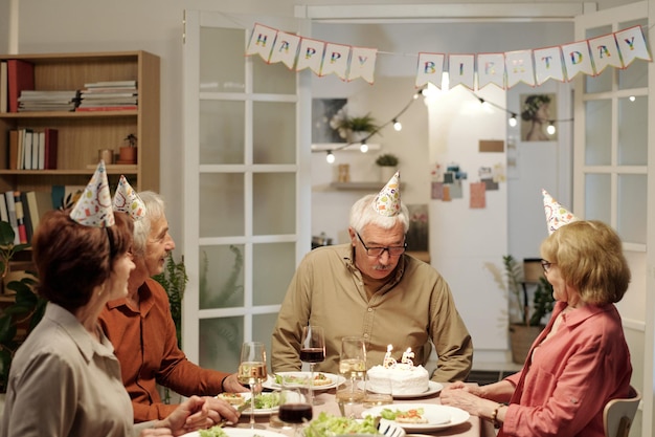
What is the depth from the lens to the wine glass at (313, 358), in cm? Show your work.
Edge pixels: (311, 325), (311, 403)
Actual span across the line of sight ≈ 23.0 cm
Span in the image = 403 − 325 = 78 px
Focal length ≈ 850 px
Distance from the camera = focal length × actual span / span in the image = 850 × 23.0 / 78 = 250.6 cm
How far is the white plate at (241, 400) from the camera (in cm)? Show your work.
Edge pixels: (216, 397), (279, 395)
Actual span across the line of sight ≈ 17.5 cm
Span in the image = √((279 − 216)² + (397 − 395)²) = 63 px
Distance from the camera = focal length × actual span / span in the image = 850 × 17.5 / 63 = 236.1 cm
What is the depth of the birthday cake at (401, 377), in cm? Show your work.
Edge pixels: (368, 379), (428, 379)
Actual span across the line of sight ≈ 19.1 cm
Span in the image = 428 − 368 = 60 px
Distance from the camera = focal length × actual span / span in the image = 850 × 19.1 / 60 = 270.6 cm
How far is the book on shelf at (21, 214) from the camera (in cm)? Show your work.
Edge pixels: (17, 191), (24, 244)
Actual span across the line of sight ≈ 29.5 cm
Span in the image = √((24 − 17)² + (244 − 191)²) = 53 px
Distance from the camera = focal length × actual span / span in the image = 850 × 29.5 / 53 = 473.1 cm
